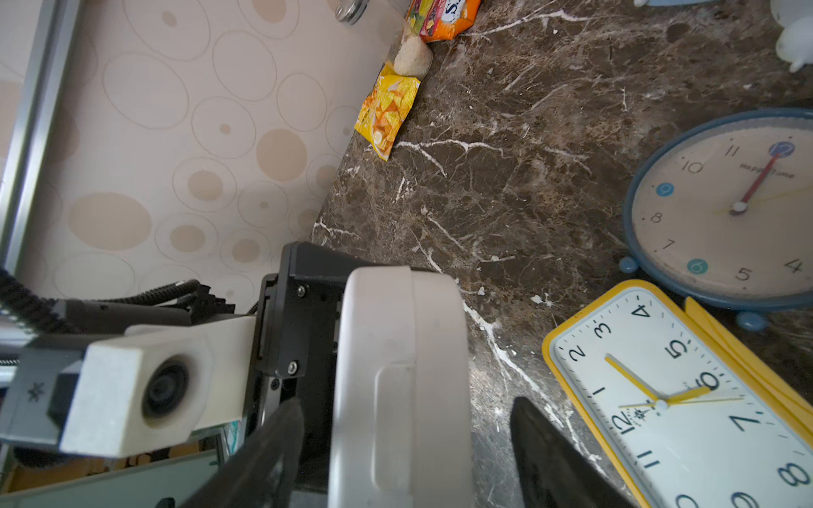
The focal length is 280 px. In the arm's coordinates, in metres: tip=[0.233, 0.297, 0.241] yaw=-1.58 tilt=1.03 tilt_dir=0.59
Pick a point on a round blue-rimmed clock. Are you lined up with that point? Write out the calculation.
Round blue-rimmed clock: pixel (718, 207)
Spot straight below the gripper: (567, 380)
Offset right in the picture ≈ 0.109 m
Offset up in the picture ≈ 0.110 m
Picture right, in the arm's axes = (cos(yaw), sin(yaw)) = (cos(-1.58), sin(-1.58)) = (-0.009, -1.000)
Picture up, in the arm's axes = (-sin(yaw), cos(yaw)) = (1.000, -0.009)
Move = offset right * picture right + offset up * picture up = 0.109 * (-0.009, -1.000) + 0.110 * (1.000, -0.009) = (0.109, -0.110) m
Target = tip + move = (0.233, 0.297) + (0.109, -0.110) = (0.342, 0.187) m
Length of the move = sqrt(0.109^2 + (-0.110)^2) = 0.155 m
Lined up (within 0.02 m)? 0.155 >= 0.02, so no
